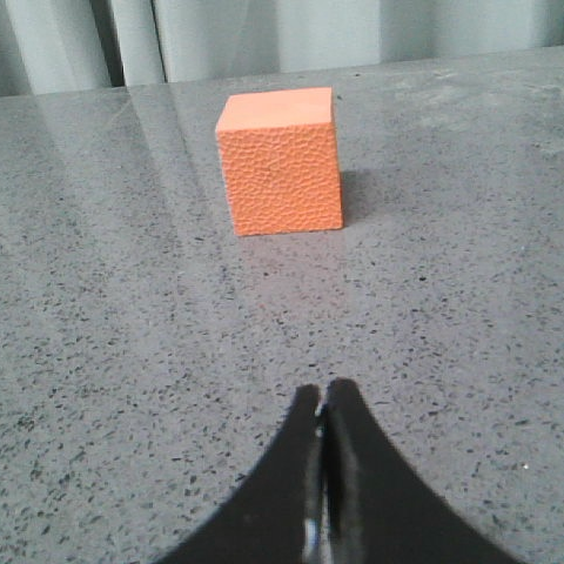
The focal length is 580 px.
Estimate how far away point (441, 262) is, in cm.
27.6
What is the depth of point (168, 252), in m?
0.309
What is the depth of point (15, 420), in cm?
21.1
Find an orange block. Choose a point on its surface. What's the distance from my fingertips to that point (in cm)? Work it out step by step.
Where the fingertips would meet: at (338, 427), depth: about 11.7 cm
Orange block: at (281, 162), depth: about 29.2 cm
Forward = object depth - fingertip depth = 29.2 - 11.7 = 17.5 cm
Right of the fingertips: about -2.4 cm
Down from the fingertips: about -8.5 cm
Total distance = sqrt(forward^2 + right^2 + down^2) = sqrt(17.5^2 + (-2.4)^2 + (-8.5)^2) = 19.6 cm
